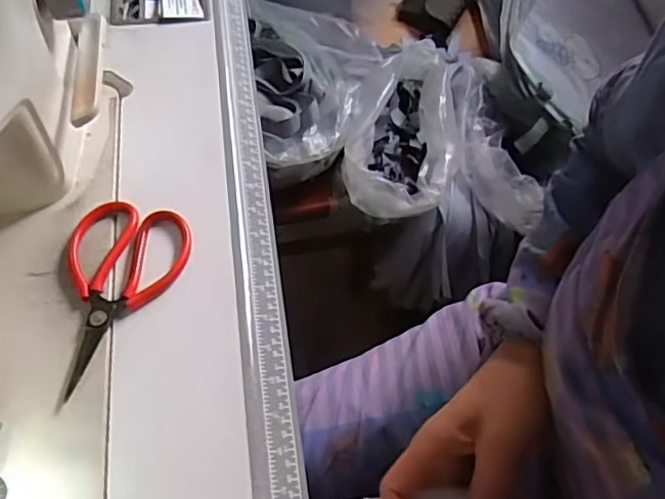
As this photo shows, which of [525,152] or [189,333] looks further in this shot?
[525,152]

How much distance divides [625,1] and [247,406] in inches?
49.70

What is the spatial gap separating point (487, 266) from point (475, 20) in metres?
0.537

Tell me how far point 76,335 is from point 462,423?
0.277 metres

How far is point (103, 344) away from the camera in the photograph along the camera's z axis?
0.413 meters

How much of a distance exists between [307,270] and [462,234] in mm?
337

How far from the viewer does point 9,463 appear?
0.373 m

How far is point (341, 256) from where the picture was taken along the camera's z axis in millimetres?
1149

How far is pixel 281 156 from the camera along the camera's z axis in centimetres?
76.8

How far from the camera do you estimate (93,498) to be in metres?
0.366

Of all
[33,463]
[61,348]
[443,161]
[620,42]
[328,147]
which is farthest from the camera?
[620,42]

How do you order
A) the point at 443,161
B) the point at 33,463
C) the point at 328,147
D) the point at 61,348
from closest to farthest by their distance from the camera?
the point at 33,463
the point at 61,348
the point at 328,147
the point at 443,161

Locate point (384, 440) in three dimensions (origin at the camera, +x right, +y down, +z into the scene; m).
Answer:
(0.049, 0.179, 0.547)

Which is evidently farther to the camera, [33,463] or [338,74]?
[338,74]

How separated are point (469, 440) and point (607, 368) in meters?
0.096

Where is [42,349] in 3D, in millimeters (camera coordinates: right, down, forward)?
(-208, 72, 418)

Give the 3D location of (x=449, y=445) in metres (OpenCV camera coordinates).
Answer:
(0.073, 0.121, 0.361)

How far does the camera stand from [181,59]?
575 mm

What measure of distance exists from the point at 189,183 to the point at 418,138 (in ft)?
1.790

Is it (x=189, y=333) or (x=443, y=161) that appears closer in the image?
(x=189, y=333)

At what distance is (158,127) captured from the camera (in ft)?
1.733

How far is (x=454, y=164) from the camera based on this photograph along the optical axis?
3.045 ft

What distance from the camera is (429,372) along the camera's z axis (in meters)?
0.561
